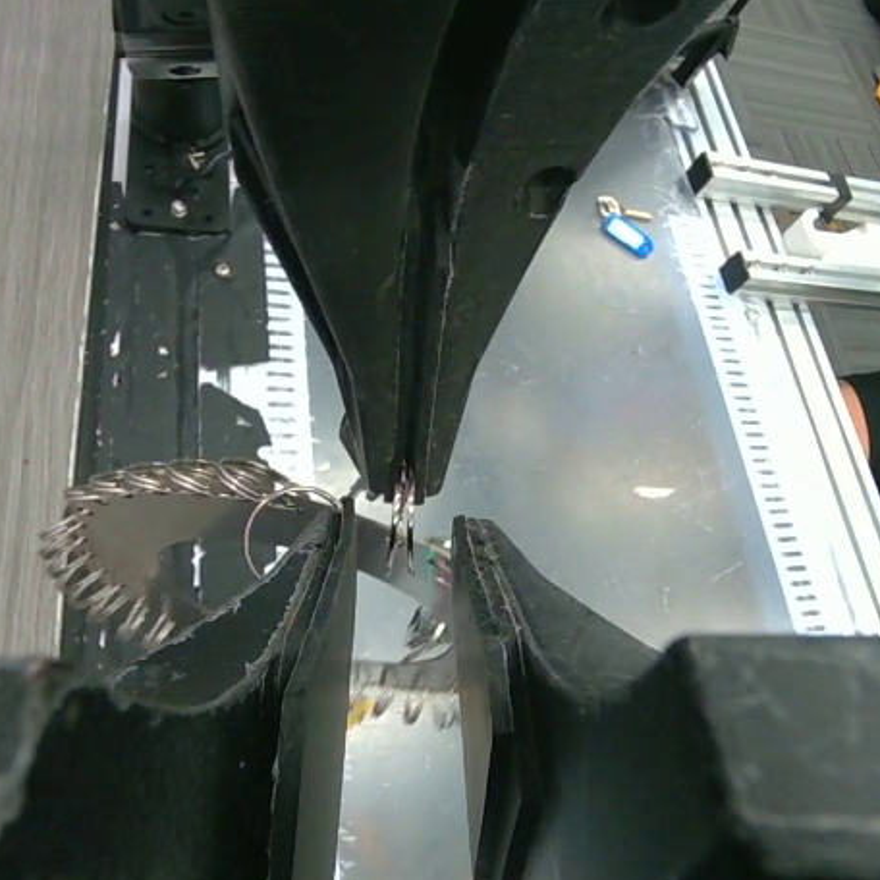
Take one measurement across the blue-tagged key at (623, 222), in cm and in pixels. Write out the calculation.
Actual size ~ 5.8 cm
Opposite edges: (598, 204), (653, 244)
Size in the image = sqrt((653 - 598)**2 + (244 - 204)**2) = 68 px
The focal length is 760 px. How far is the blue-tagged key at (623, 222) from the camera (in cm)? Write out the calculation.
Distance = focal length * actual size / size in the image = 760 * 5.8 / 68 = 64.8 cm
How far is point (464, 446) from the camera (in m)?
0.512
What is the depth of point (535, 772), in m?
0.061
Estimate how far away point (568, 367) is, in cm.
56.7
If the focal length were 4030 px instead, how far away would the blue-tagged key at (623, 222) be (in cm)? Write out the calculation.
Distance = focal length * actual size / size in the image = 4030 * 5.8 / 68 = 343.7 cm
